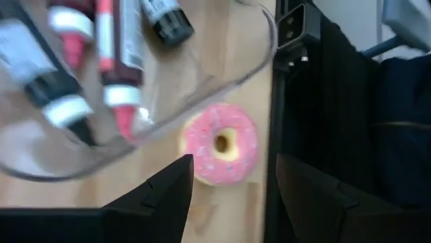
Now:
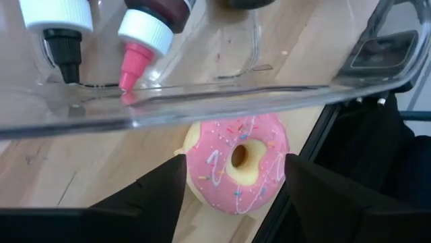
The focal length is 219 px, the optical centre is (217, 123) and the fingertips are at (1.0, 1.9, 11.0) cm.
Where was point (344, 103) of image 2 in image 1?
[285, 71]
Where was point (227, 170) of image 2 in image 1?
[215, 155]
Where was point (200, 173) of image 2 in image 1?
[197, 165]
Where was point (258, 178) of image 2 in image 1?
[240, 152]
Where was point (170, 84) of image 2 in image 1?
[158, 116]
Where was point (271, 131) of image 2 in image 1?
[233, 117]
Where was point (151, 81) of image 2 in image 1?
[144, 120]
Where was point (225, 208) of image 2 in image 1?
[226, 181]
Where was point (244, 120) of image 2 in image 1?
[210, 118]
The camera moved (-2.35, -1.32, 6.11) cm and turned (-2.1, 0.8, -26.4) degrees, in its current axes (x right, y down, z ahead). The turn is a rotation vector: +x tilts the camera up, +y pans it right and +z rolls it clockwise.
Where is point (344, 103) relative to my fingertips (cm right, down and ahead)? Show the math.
In image 1: (285, 71)
Lens distortion: small
Corrected for the turn = (285, 71) rotated by (2.1, -0.8, 26.4) degrees = (300, 98)
Shift in x = 300 - 344 = -44 px
Pixels from centre = 300 - 217 = 83 px
Depth = (focal length * move right - pixels from centre * move ahead) / shift = (219 * (-2.35) - 83 * 6.11) / (-44) = (-514.65 - 507.13) / (-44) = -1021.78 / (-44) = 23.2 cm
Right of the camera = (x - centre x) * depth / focal length = (344 - 217) * 23.2 / 219 = 13.5 cm
Down from the camera = (y - centre y) * depth / focal length = (103 - 123) * 23.2 / 219 = -2.1 cm
From the fingertips = (right, down, depth) - fingertips = (13.5, -2.1, 23.2) - (1.0, 1.9, 11.0) = (12.5, -4.0, 12.2) cm
Between the fingers? no
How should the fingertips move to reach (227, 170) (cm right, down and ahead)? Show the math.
In image 1: (215, 155)
Lens distortion: small
Corrected for the turn = (215, 155) rotated by (2.1, -0.8, 26.4) degrees = (200, 142)
Shift in y = 142 - 170 = -28 px
Pixels from centre = 142 - 123 = 19 px
Depth = (focal length * move down - pixels from centre * move ahead) / shift = (219 * (-1.32) - 19 * 6.11) / (-28) = (-289.08 - 116.09) / (-28) = -405.17 / (-28) = 14.5 cm
Right of the camera = (x - centre x) * depth / focal length = (227 - 217) * 14.5 / 219 = 0.7 cm
Down from the camera = (y - centre y) * depth / focal length = (170 - 123) * 14.5 / 219 = 3.1 cm
From the fingertips = (right, down, depth) - fingertips = (0.7, 3.1, 14.5) - (1.0, 1.9, 11.0) = (-0.3, 1.2, 3.5) cm
Between the fingers? no
